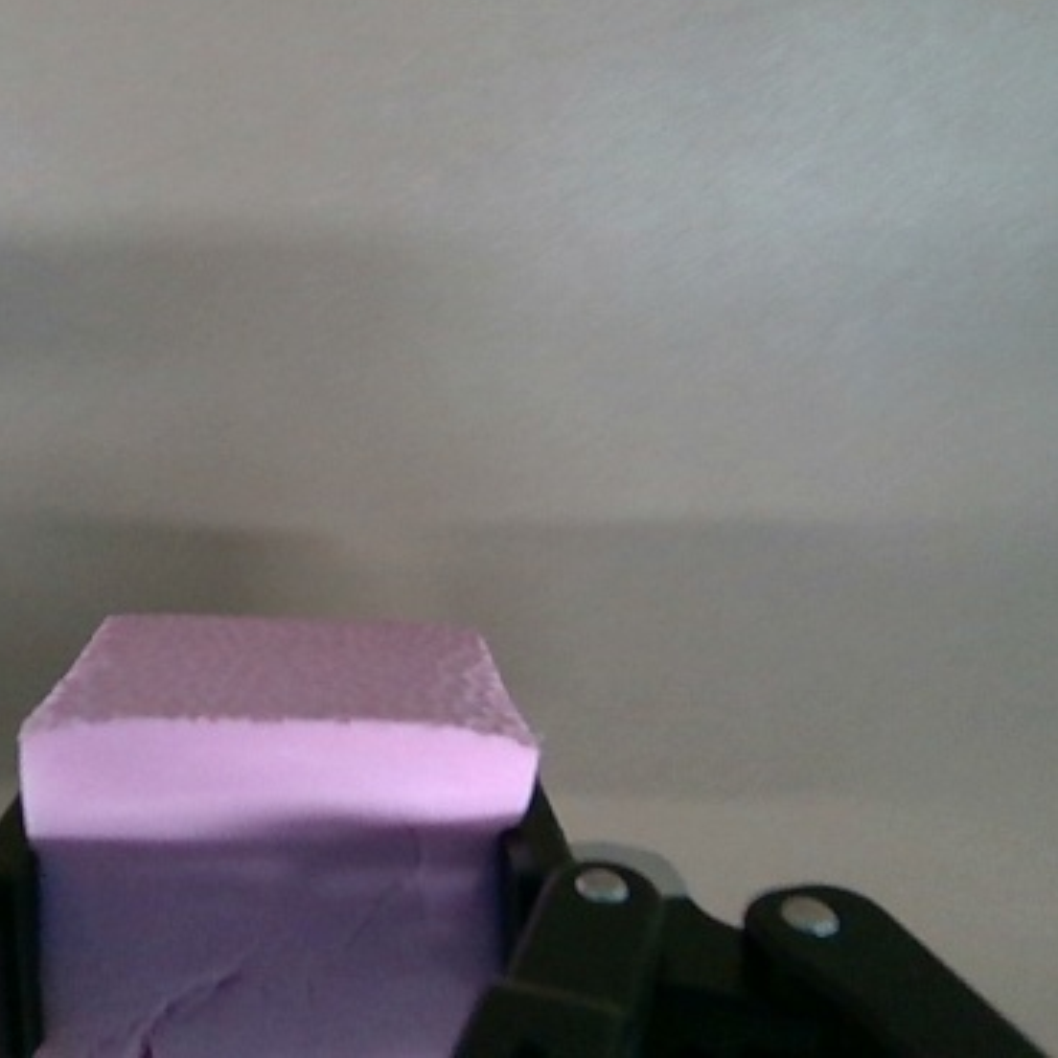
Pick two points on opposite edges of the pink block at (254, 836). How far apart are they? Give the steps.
Physical size ≈ 5.4 cm
Edge pixels: (30, 836), (495, 836)
Size in the image = 495 - 30 = 465 px
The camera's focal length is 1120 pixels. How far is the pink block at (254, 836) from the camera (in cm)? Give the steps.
Distance from the camera = focal length × physical size / size in the image = 1120 × 5.4 / 465 = 13.0 cm
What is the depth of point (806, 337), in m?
0.255
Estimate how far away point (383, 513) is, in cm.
26.5
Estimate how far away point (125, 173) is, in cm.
25.8
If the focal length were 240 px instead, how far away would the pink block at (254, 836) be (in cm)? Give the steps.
Distance from the camera = focal length × physical size / size in the image = 240 × 5.4 / 465 = 2.8 cm
